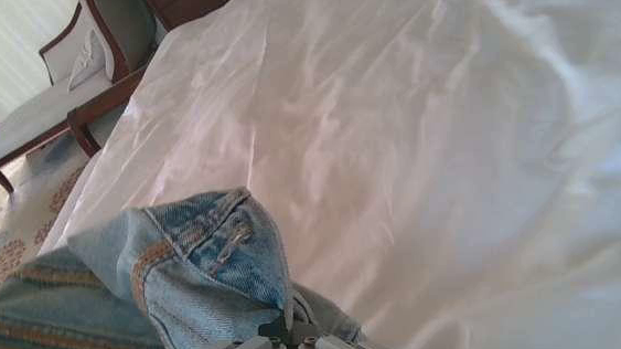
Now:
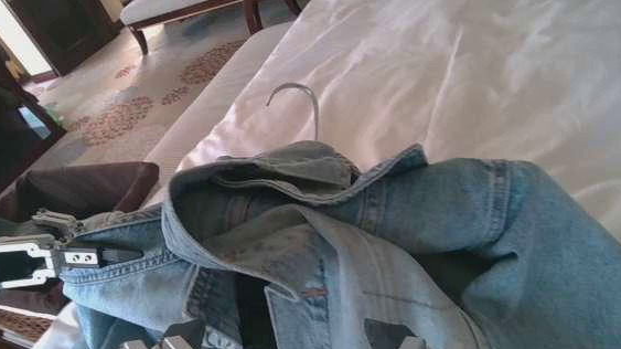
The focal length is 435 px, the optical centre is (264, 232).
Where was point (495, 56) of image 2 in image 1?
[292, 156]
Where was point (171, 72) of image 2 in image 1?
[39, 205]
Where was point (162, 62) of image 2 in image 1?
[29, 196]
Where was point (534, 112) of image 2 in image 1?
[341, 225]
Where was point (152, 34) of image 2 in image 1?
[14, 169]
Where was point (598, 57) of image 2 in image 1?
[389, 138]
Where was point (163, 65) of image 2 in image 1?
[31, 200]
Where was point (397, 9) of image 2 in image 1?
[196, 115]
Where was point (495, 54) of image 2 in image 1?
[291, 153]
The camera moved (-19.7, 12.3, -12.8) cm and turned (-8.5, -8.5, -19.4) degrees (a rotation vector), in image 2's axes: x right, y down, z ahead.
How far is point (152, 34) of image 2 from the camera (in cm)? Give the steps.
Same point in image 1: (14, 169)
Lens distortion: small
Without the rotation = (14, 169) rotated by (8.5, 8.5, 19.4) degrees = (128, 40)
Parallax in x = 128 - 152 = -24 px
Pixels from centre = 128 - 264 = -136 px
Depth = (focal length × move right - pixels from centre × move ahead) / parallax = (435 × (-19.7) - (-136) × (-12.8)) / (-24) = (-8569.5 - 1740.8) / (-24) = -10310.3 / (-24) = 429.6 cm
